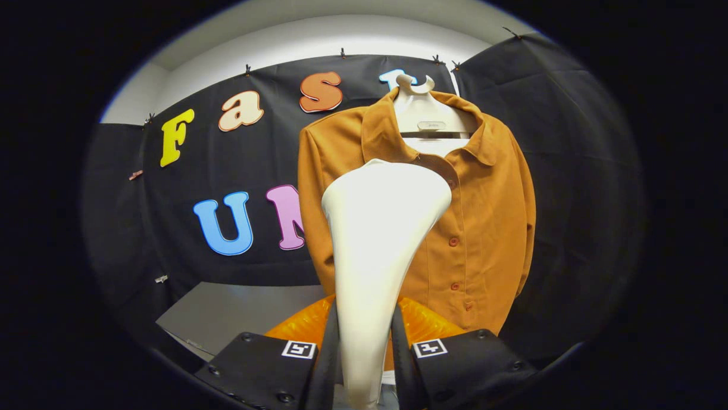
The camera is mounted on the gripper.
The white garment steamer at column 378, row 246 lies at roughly 0.114 meters from the camera.
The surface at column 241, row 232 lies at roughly 0.748 meters from the camera.
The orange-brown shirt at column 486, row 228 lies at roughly 0.283 meters from the camera.
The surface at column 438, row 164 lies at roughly 0.270 meters from the camera.
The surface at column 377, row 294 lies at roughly 0.103 meters from the camera.
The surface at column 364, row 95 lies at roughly 0.784 meters from the camera.
